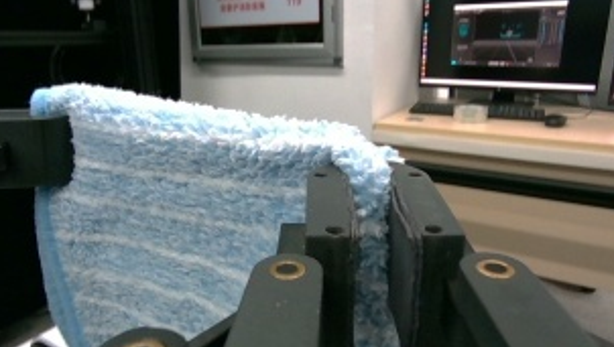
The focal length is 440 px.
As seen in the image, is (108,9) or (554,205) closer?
(554,205)

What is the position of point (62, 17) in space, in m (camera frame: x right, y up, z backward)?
(-0.729, 0.467, -1.333)

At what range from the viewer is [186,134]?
0.144 m

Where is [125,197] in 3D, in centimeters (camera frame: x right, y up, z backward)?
(-6.4, -0.9, -15.7)

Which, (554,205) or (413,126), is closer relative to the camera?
(554,205)

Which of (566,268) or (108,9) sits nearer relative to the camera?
(566,268)

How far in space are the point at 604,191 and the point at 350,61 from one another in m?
0.785

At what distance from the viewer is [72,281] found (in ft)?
0.569

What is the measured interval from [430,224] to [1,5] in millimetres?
1468

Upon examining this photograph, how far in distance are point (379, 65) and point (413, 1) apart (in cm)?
37.3

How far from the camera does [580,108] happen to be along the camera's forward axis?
1.490m

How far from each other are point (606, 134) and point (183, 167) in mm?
1321

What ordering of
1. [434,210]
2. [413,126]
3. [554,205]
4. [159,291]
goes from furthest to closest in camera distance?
[413,126] → [554,205] → [159,291] → [434,210]

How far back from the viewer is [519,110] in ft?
4.680

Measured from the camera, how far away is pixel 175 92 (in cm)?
151.6

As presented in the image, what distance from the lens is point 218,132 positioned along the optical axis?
5.46 inches

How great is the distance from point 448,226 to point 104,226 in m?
0.130

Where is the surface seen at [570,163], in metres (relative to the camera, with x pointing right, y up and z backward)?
(0.672, 0.026, -1.095)

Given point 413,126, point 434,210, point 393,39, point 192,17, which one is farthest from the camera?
point 192,17

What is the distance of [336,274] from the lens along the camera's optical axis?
0.251 feet

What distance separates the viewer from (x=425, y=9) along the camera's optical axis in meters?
1.616

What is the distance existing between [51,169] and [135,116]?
35 mm

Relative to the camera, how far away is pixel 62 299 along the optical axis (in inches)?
6.98
